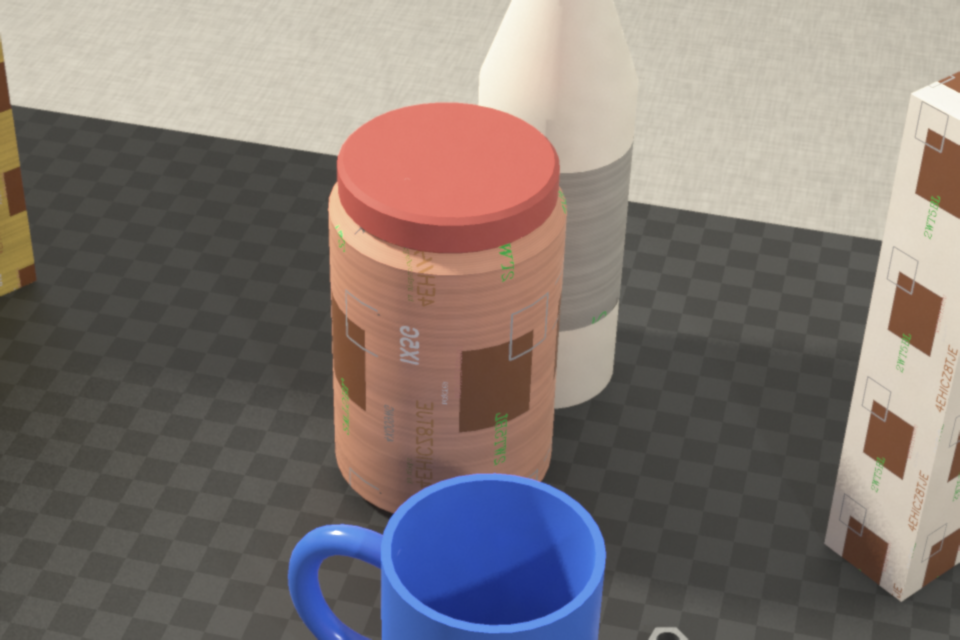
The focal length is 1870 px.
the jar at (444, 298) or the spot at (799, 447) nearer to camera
The jar at (444, 298).

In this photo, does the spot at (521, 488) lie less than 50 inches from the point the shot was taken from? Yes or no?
Yes.

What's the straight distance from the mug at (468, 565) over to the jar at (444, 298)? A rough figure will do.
About 4 inches.

